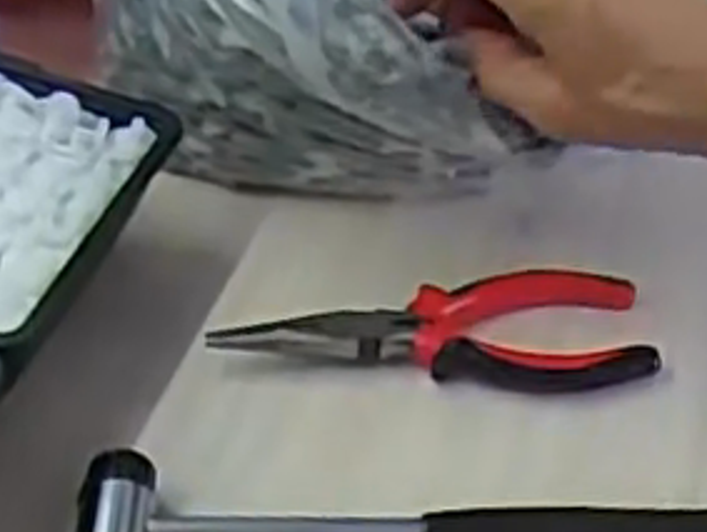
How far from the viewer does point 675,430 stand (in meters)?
0.519

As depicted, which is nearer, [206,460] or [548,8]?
[548,8]

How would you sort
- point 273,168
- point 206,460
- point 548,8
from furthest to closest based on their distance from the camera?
point 273,168 > point 206,460 > point 548,8

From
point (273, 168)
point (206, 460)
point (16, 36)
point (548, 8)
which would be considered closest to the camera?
point (548, 8)

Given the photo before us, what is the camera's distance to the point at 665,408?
0.527 m

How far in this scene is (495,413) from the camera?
52.5 centimetres

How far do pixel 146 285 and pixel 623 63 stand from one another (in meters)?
0.220

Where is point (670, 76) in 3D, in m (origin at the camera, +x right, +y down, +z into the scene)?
(0.103, -0.061, 0.460)

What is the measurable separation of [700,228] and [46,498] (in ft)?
0.934

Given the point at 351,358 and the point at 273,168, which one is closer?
the point at 351,358

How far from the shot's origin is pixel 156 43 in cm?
59.8

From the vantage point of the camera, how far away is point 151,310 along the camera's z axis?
57.0cm

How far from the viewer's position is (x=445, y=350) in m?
0.530

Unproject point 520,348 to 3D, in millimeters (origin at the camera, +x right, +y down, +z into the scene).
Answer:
(61, 30, 527)

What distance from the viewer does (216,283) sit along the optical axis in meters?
0.582

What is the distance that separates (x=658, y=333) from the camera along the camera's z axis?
0.543 meters

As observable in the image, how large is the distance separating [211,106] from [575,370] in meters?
0.186

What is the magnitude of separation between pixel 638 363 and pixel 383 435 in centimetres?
9.8

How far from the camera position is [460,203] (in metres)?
0.612

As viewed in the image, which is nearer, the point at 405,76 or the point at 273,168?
the point at 405,76

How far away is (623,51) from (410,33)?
0.283ft

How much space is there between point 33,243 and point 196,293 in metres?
0.081

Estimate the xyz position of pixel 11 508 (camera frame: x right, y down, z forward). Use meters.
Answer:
(-0.112, 0.079, 0.491)
